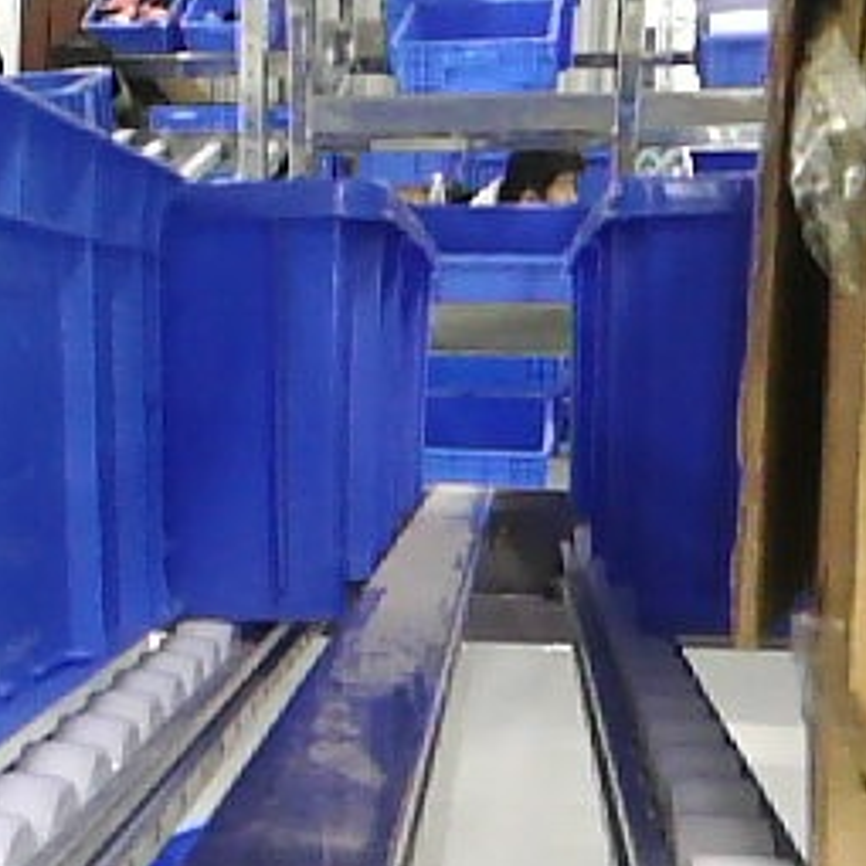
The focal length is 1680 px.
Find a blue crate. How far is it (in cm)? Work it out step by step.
Position in the image: (300, 280)
Opposite edges: (297, 185), (297, 616)
Apparent size = 616 − 185 = 431 px
True size ≈ 16.3 cm
Depth = focal length × true size / apparent size = 1680 × 16.3 / 431 = 63.5 cm
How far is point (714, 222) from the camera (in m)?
0.640
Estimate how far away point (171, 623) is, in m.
0.626
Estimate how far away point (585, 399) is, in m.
0.744
